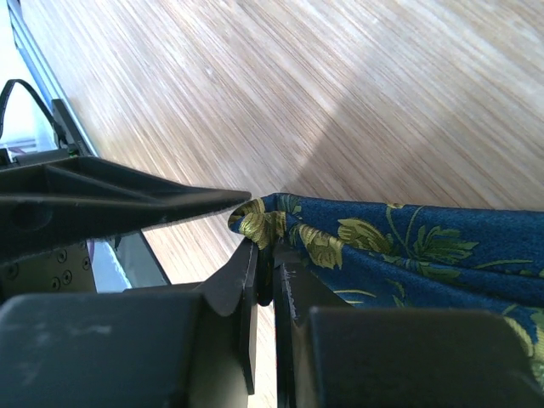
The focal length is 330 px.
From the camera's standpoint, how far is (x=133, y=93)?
24.5 centimetres

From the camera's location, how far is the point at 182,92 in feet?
0.630

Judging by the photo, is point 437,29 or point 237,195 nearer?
point 437,29

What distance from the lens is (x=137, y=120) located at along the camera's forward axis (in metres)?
0.253

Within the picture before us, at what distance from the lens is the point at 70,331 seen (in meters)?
0.032

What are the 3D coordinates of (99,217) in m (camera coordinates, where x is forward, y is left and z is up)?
(0.105, 0.055, -0.004)

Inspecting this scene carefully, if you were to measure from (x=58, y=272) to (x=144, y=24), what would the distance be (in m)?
0.153

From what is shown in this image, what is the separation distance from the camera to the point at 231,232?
196mm

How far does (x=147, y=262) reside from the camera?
1.092ft

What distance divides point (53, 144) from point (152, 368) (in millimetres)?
612

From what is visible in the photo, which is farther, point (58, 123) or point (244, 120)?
point (58, 123)

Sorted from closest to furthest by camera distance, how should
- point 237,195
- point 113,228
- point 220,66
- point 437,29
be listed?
point 437,29 → point 113,228 → point 237,195 → point 220,66

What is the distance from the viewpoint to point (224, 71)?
15.8 cm

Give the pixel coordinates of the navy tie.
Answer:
(399, 246)

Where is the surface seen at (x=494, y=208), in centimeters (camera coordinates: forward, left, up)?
(8.8, -5.9, -0.1)

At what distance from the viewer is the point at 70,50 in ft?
1.083

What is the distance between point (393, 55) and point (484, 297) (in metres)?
0.074

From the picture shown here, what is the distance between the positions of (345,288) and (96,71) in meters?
0.289
